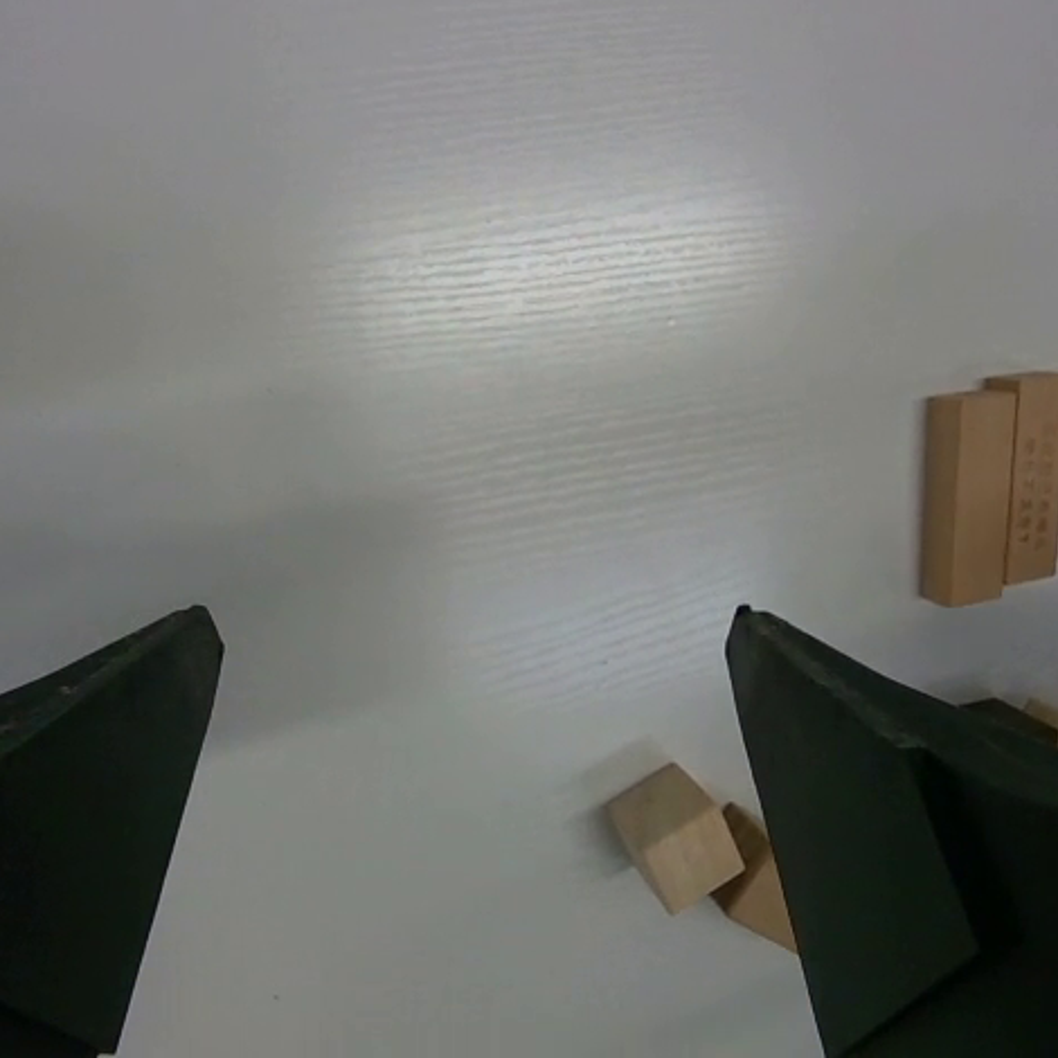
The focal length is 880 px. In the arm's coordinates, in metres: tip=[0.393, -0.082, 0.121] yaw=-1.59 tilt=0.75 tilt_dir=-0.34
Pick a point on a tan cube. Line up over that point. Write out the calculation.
Tan cube: pixel (671, 827)
Spot straight below the gripper: (372, 519)
Error right in the picture ≈ 0.090 m
Error up in the picture ≈ -0.102 m
Picture right, in the arm's axes = (cos(yaw), sin(yaw)) = (cos(-1.59), sin(-1.59)) = (-0.019, -1.000)
Picture up, in the arm's axes = (-sin(yaw), cos(yaw)) = (1.000, -0.019)
Move = error right × picture right + error up × picture up = 0.090 × (-0.019, -1.000) + (-0.102) × (1.000, -0.019) = (-0.104, -0.088) m
Target = tip + move = (0.393, -0.082) + (-0.104, -0.088) = (0.289, -0.170) m
Length of the move = √((-0.104)² + (-0.088)²) = 0.136 m
Lined up before the move (within 0.02 m)? 0.136 ≥ 0.02, so no
